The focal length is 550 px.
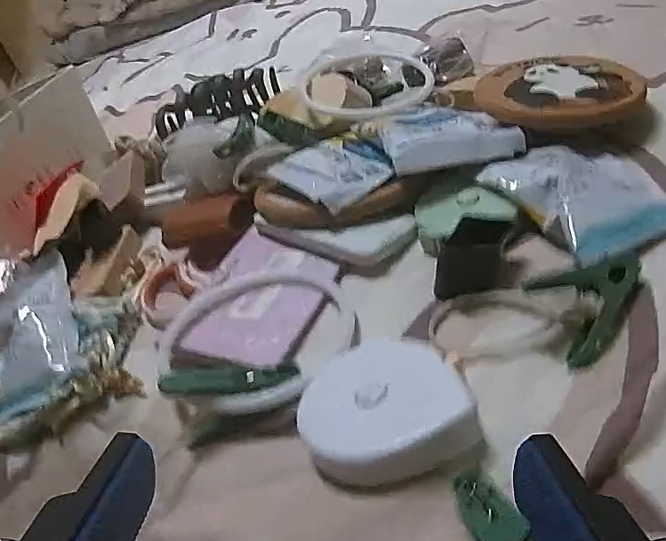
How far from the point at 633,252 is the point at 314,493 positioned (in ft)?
0.45

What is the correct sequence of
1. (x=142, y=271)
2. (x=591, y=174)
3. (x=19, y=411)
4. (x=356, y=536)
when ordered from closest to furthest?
(x=356, y=536), (x=591, y=174), (x=19, y=411), (x=142, y=271)

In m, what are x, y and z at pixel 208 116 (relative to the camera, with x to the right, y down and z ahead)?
(-0.080, -0.100, 0.340)

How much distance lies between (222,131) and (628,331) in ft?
0.86

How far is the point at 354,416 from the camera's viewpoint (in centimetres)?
16.1

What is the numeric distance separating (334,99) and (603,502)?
0.889 feet

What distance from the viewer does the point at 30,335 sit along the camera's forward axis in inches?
10.36

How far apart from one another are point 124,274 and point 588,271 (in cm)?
25.2

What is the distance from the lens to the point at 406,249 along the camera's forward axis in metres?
0.24

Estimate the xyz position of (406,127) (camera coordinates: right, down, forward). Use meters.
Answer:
(0.037, -0.072, 0.267)

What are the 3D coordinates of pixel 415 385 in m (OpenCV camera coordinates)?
(0.025, 0.035, 0.163)

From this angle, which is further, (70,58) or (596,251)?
(70,58)

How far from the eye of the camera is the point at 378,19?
544 mm

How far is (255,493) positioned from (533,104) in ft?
0.70

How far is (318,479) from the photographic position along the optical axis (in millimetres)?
163

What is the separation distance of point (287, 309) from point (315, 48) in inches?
15.44

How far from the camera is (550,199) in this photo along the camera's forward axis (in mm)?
206

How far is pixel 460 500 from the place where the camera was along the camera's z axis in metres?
0.14

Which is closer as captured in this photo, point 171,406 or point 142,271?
point 171,406

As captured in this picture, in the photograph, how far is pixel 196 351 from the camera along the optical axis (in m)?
0.23

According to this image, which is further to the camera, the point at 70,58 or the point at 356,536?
the point at 70,58

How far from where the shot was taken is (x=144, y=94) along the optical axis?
65.9 centimetres

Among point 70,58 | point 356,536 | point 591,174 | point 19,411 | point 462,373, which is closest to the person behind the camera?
point 356,536
